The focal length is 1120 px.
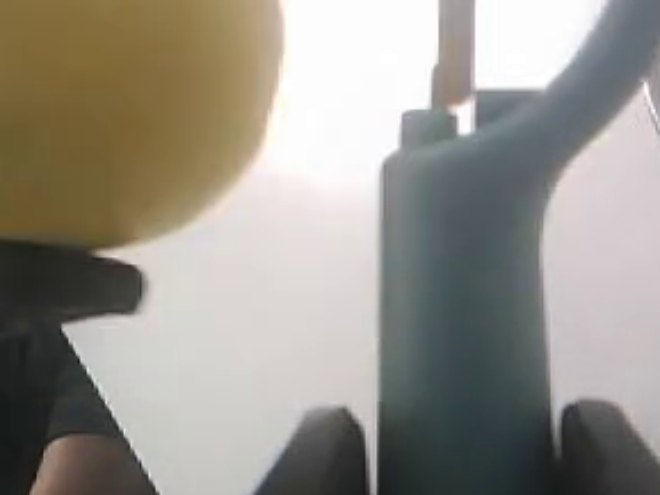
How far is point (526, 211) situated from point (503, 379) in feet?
0.054

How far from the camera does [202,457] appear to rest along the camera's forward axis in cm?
65.9

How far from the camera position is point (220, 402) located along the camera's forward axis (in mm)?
651

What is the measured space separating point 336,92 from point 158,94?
18.14 inches

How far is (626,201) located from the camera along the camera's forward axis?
0.397 meters

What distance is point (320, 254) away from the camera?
1.916ft

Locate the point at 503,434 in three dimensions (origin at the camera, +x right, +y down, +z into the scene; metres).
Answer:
(0.016, 0.017, 0.103)

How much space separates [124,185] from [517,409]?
0.065m

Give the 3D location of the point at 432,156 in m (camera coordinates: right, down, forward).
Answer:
(0.010, -0.009, 0.108)

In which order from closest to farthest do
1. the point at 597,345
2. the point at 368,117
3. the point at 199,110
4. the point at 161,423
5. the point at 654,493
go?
the point at 654,493
the point at 199,110
the point at 597,345
the point at 368,117
the point at 161,423

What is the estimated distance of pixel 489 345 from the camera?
104 mm

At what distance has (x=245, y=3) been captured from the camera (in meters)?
0.145

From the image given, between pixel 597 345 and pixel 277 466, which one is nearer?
pixel 277 466

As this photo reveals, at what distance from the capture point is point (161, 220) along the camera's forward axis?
155 mm

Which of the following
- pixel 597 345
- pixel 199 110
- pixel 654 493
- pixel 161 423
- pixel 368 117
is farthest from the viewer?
pixel 161 423

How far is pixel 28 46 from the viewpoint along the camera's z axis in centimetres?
13.5

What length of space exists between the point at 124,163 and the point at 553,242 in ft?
0.994

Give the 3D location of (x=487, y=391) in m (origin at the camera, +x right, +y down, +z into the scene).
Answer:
(0.015, 0.013, 0.104)

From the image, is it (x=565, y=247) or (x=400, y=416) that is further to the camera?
(x=565, y=247)

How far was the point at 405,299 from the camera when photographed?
0.352 feet

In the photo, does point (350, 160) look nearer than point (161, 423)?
Yes

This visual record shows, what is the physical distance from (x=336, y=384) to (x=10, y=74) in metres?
0.428
